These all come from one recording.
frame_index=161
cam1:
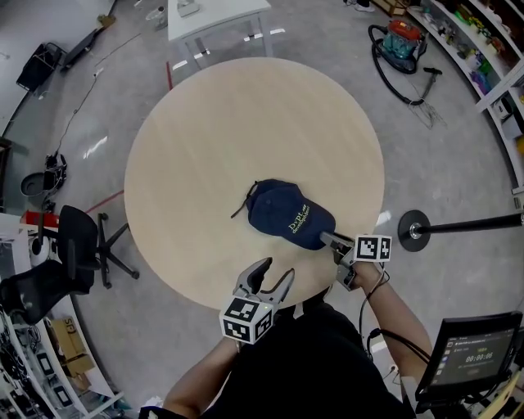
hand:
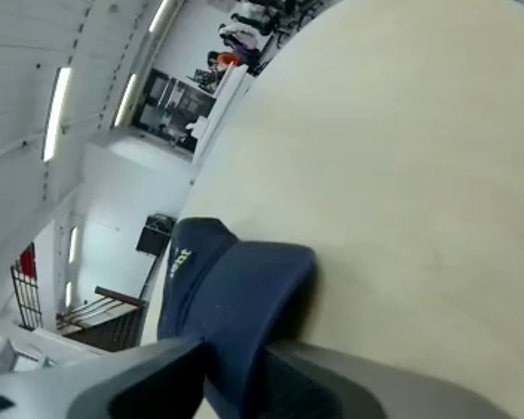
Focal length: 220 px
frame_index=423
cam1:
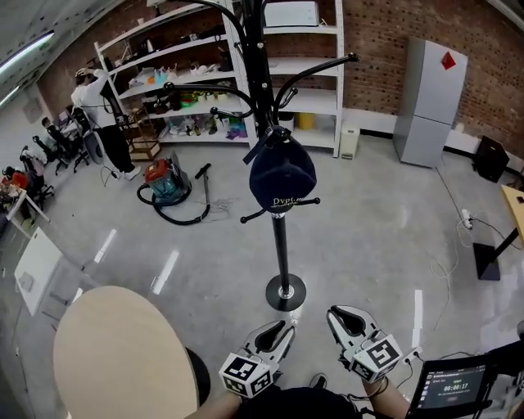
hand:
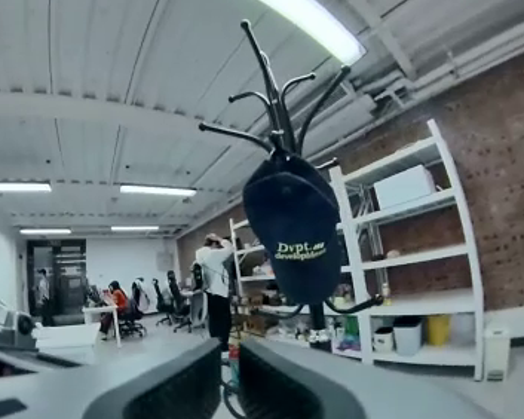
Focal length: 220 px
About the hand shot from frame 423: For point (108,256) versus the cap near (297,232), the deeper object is point (108,256).
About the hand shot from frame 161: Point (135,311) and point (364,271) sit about 6.41 meters from each other.
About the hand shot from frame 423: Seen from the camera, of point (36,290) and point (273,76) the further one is point (36,290).
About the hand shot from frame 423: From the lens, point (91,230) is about 4.52 meters away.
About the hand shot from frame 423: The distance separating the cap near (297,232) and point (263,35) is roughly 1.93 meters.
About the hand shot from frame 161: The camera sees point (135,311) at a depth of 4.93 meters.
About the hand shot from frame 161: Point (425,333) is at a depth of 0.07 meters.
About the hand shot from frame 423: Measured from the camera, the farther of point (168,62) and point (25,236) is point (25,236).
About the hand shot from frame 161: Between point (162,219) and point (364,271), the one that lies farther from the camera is point (162,219).
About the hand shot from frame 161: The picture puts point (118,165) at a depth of 4.19 meters.
